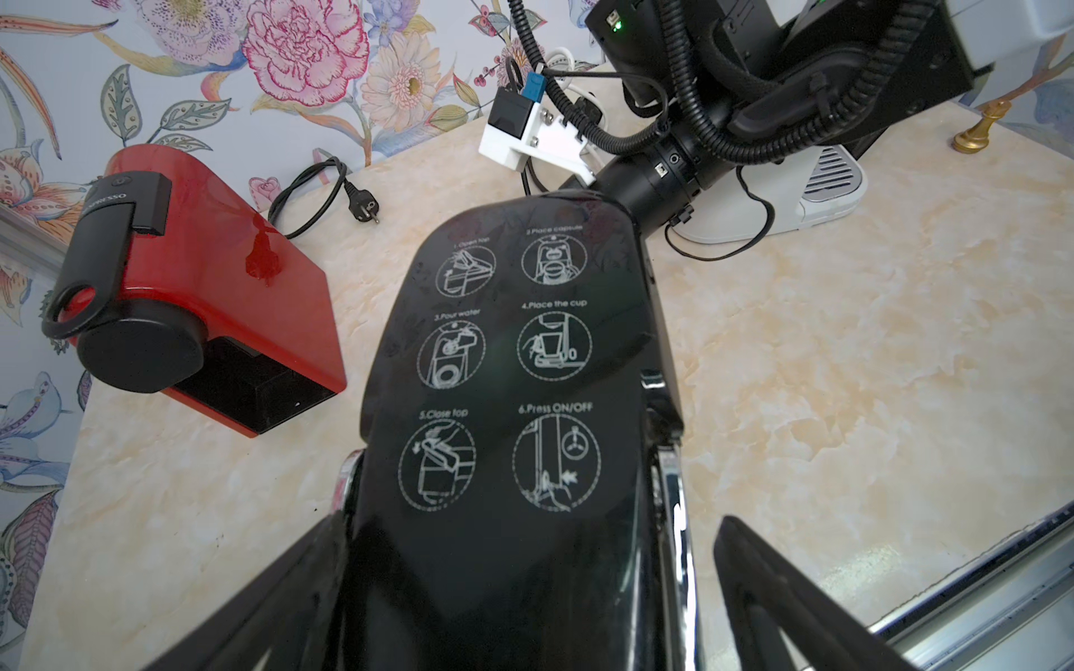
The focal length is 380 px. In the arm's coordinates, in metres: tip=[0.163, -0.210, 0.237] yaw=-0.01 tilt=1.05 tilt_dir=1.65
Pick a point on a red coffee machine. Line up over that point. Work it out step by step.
Red coffee machine: at (222, 278)
Where the gripper would land: (575, 571)
Offset right in the image ≈ -0.262 m
Offset up in the image ≈ 0.183 m
Image right, in the arm's axes = (cos(yaw), sin(yaw)) = (cos(-0.01), sin(-0.01)) = (1.000, -0.010)
Image up, in the arm's axes = (-sin(yaw), cos(yaw)) = (0.010, 1.000)
Move = offset right × image right + offset up × image up = -0.262 × (1.000, -0.010) + 0.183 × (0.010, 1.000) = (-0.260, 0.186) m
New position = tip + move = (0.163, -0.210) + (-0.260, 0.186) = (-0.097, -0.024) m
Length of the move = √((-0.260)² + 0.186²) = 0.320 m
Lined up to begin with (within 0.02 m)? 0.320 ≥ 0.02, so no
